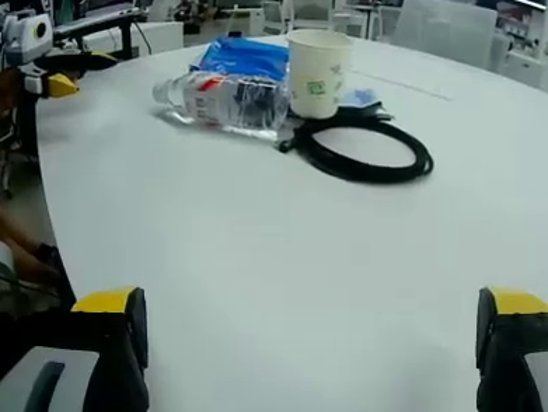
> How much farther from the camera is the spot at (467,296) than the spot at (498,345)?
The spot at (467,296) is farther from the camera than the spot at (498,345) by 8.6 cm.
> For this image, determine the depth of the spot at (485,163).
The distance between the lens and the spot at (485,163) is 28.2 cm.
> How far apart are the spot at (136,285) and the spot at (271,166) in real space, point to point?
The straight-line distance between the spot at (136,285) and the spot at (271,166) is 15.9 cm.
> Would you say the spot at (196,331) is behind the spot at (81,244), depth-wise, from the camera's view? True or false?
false
> Is the spot at (136,285) further back in the scene than the spot at (271,166)? True or false?
false
> Calculate the distance from the spot at (498,345) to the spot at (81,244).
A straight line from the spot at (498,345) to the spot at (81,244) would be 23.2 cm long.
> In three-dimensional space, how far apart are the spot at (467,296) and the spot at (196,331)?
A straight line from the spot at (467,296) to the spot at (196,331) would be 15.6 cm long.
